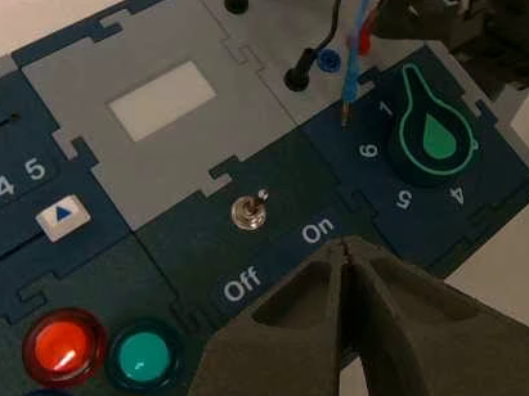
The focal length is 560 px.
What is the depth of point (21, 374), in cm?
22.8
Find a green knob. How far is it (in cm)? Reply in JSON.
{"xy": [433, 142], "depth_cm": 28.7}
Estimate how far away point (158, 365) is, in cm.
23.4
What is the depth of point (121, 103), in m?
0.277
